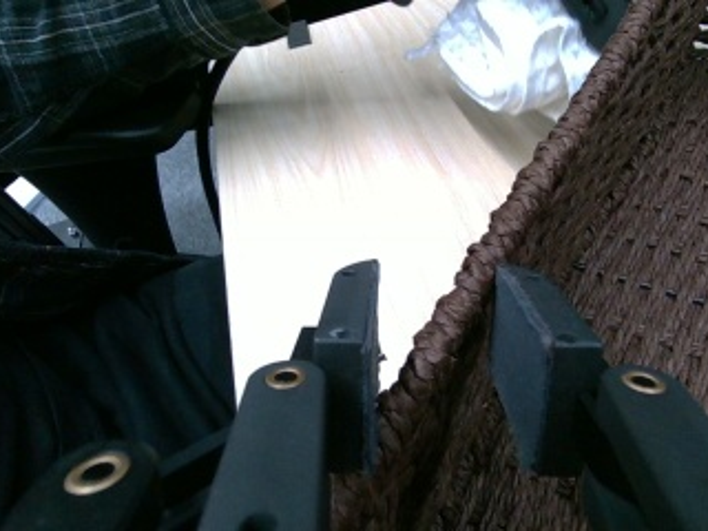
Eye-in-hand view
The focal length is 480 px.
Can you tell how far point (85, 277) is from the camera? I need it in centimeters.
Approx. 33.9 cm.
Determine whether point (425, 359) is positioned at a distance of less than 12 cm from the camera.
Yes.
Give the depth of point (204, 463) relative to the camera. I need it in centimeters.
Approx. 6.5 cm.
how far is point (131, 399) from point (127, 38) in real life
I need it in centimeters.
Approx. 22.0 cm.
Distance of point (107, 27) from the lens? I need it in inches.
Approx. 11.7 in.
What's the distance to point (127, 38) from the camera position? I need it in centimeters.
Approx. 30.2 cm.
